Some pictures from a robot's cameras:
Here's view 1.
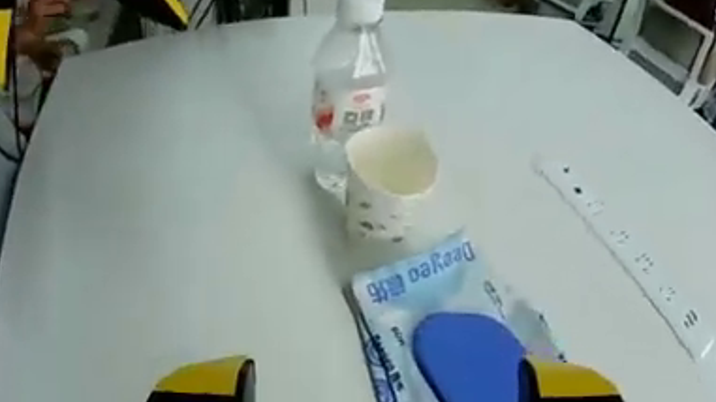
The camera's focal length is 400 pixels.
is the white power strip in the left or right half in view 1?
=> right
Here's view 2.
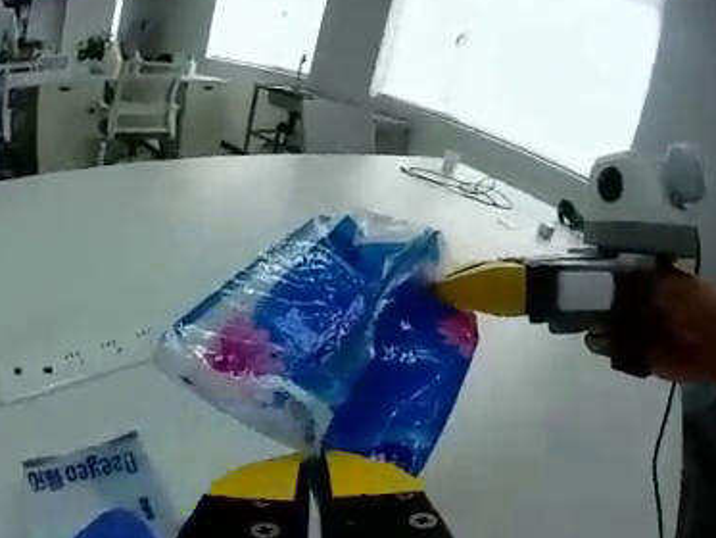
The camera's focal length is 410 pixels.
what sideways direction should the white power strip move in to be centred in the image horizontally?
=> right
